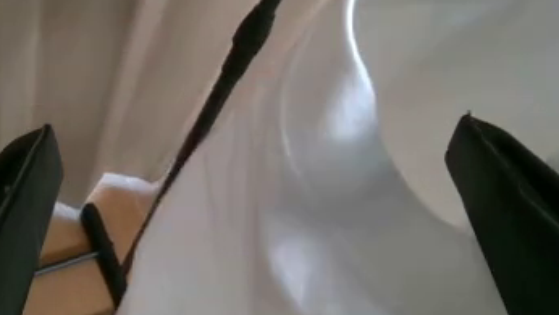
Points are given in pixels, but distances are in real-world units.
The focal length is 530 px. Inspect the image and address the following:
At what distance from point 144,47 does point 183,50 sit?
6.7 cm

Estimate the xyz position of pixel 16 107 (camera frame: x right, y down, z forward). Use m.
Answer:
(-0.405, -0.078, 0.769)

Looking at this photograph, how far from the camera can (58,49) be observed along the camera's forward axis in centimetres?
71.5

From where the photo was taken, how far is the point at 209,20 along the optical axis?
2.605 ft

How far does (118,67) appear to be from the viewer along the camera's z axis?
0.800 metres

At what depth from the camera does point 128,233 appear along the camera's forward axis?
121.8cm

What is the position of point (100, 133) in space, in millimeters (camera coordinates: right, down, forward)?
(-324, -44, 922)

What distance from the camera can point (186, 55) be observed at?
2.767ft

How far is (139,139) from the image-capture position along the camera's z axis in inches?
39.00

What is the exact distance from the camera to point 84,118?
866 millimetres

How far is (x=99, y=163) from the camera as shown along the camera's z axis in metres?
1.002

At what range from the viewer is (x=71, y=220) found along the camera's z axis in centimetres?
118.1

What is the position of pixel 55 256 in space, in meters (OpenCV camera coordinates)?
(-0.498, 0.219, 1.117)
